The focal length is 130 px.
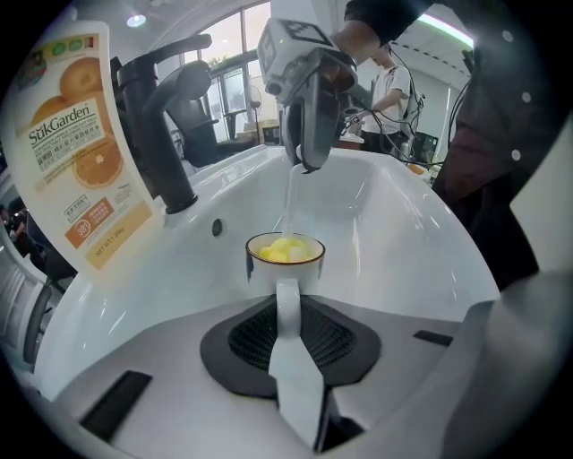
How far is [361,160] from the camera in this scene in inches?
10.79

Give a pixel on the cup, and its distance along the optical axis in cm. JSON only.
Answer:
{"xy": [285, 251], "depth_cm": 12.0}

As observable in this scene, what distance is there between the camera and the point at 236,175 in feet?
0.717

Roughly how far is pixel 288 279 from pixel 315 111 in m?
0.151

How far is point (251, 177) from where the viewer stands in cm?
21.9

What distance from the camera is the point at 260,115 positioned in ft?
8.640

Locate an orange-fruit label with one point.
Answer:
(81, 151)

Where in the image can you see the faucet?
(165, 134)

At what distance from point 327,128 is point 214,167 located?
238 millimetres

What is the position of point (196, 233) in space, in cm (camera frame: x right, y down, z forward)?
(-9.9, 0.5, 13.0)

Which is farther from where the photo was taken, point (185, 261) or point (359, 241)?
point (359, 241)

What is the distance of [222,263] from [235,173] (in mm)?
158

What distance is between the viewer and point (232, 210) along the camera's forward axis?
180 mm

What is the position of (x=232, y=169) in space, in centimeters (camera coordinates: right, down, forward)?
(-11.0, -11.7, 24.3)

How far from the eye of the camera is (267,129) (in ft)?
9.009

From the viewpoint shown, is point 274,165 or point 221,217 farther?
point 274,165

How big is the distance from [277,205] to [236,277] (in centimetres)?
17.4

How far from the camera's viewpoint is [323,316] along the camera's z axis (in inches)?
2.82

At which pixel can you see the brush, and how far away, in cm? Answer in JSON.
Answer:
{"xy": [291, 194], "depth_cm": 13.6}

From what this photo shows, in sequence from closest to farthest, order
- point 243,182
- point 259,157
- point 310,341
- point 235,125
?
point 310,341 < point 243,182 < point 259,157 < point 235,125

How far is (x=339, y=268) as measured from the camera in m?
0.210
